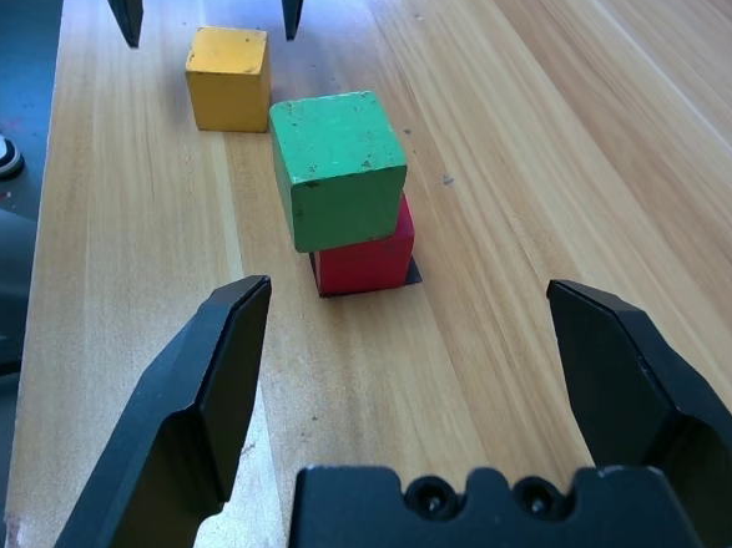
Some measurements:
What's the depth of the spot at [24, 461] in this frame?
1: 177 mm
2: 108 mm
Answer: 1: 177 mm
What's the distance from my viewpoint to the spot at [317, 47]?
1: 613 mm
2: 176 mm
3: 329 mm
Answer: 3: 329 mm
What's the camera depth reading for the spot at [107, 203]?
1: 422 mm
2: 244 mm
Answer: 2: 244 mm
What's the camera depth reading for the spot at [624, 228]?
1: 512 mm
2: 260 mm
Answer: 2: 260 mm
Of the spot at [432, 105] and the spot at [236, 183], which has the smaller depth?
1: the spot at [432, 105]
2: the spot at [236, 183]
Answer: 2: the spot at [236, 183]
Tell me how far into the scene the spot at [302, 248] sits, measured from the camera.
1: 498 mm
2: 820 mm
3: 302 mm
4: 183 mm
Answer: 4: 183 mm
